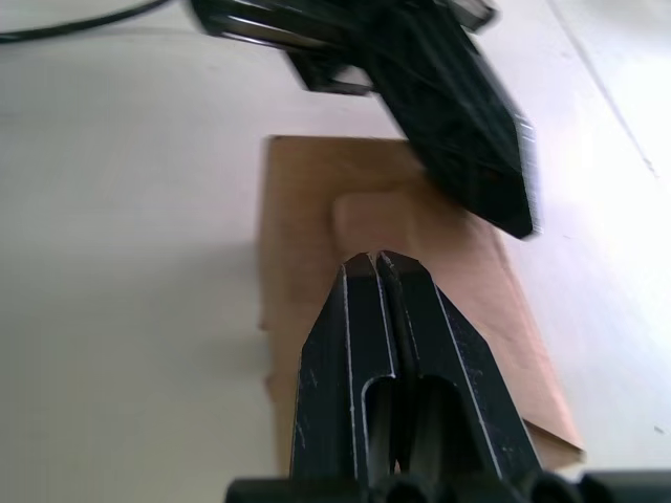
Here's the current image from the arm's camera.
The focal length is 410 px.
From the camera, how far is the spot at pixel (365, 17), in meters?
about 0.111 meters

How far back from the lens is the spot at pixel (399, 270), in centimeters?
about 8.8 centimeters

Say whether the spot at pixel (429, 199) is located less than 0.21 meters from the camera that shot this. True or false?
true

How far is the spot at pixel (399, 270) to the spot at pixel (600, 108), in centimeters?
about 26.1 centimeters

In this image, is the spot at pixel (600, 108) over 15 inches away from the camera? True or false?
false

